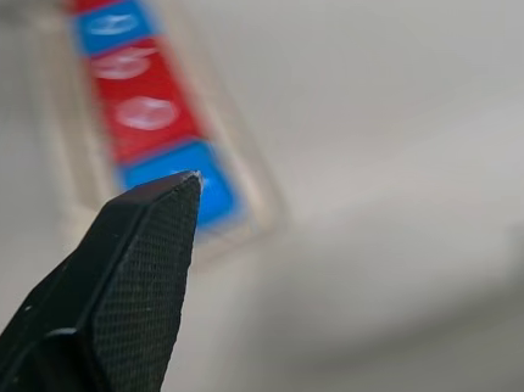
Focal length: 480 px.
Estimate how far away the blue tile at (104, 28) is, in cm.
20.4
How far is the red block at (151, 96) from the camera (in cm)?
17.2
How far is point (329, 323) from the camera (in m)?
0.120
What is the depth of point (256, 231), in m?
0.145
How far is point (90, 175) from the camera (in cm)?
16.3
